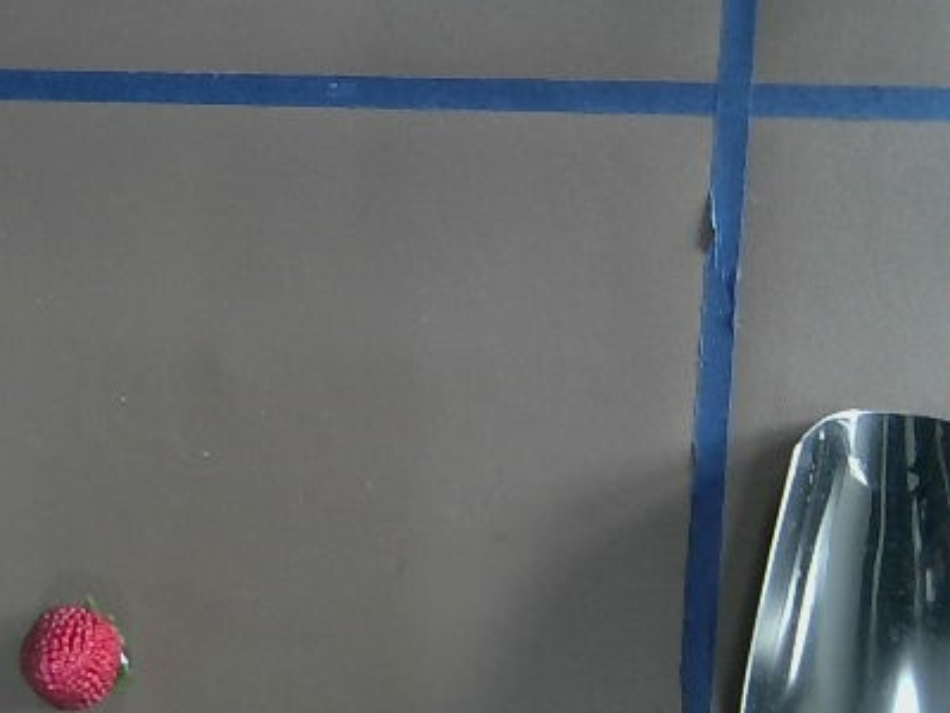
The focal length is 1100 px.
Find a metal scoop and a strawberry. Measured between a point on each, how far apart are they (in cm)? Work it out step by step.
Metal scoop: pixel (920, 685), depth ≈ 30.7 cm
Strawberry: pixel (70, 654), depth ≈ 33.4 cm
Gap across the image ≈ 24.5 cm
Depth gap = 33.4 − 30.7 = 2.7 cm
Straight-line distance = √(gap across the image² + depth gap²) = √(24.5² + 2.7²) = 24.6 cm
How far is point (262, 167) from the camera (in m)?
0.350
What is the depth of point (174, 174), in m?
0.354
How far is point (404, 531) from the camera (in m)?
0.347
